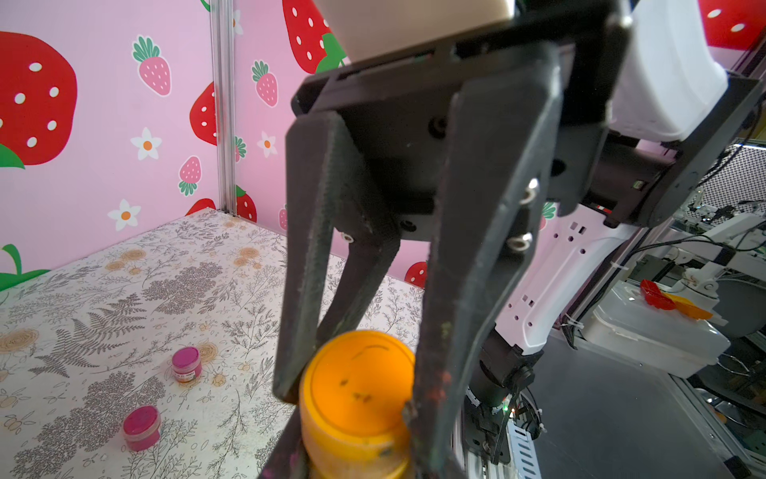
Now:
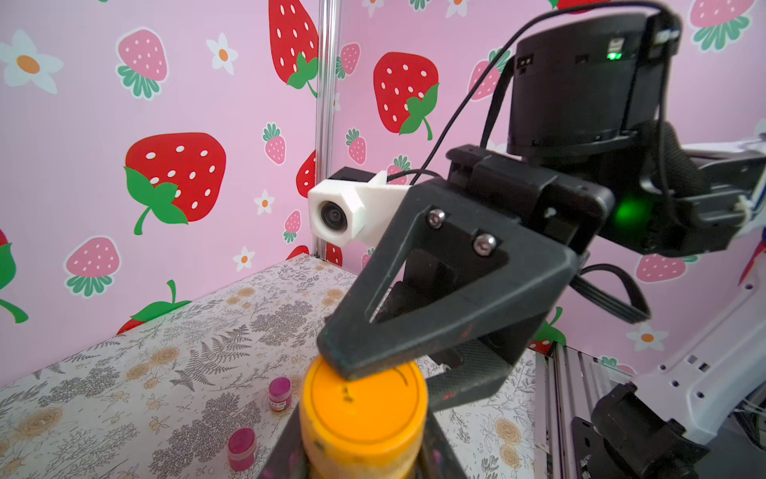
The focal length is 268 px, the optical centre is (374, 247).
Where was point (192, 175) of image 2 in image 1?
[19, 98]
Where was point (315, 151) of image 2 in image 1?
[213, 83]
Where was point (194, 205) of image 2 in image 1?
[31, 142]
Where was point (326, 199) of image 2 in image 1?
moved
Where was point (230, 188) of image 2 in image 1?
[89, 122]
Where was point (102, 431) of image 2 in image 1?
out of view
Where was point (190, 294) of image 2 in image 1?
[46, 262]
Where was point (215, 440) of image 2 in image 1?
[106, 425]
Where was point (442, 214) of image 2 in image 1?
moved
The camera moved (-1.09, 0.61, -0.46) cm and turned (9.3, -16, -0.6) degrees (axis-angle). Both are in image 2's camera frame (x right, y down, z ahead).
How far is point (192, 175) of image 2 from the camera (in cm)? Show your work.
In image 1: (19, 98)
Lens distortion: small, but non-square pixels can throw off triangulation
Estimated depth ~ 53.7 cm
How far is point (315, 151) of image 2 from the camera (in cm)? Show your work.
In image 1: (213, 83)
Lens distortion: small, but non-square pixels can throw off triangulation
Estimated depth ~ 79.3 cm
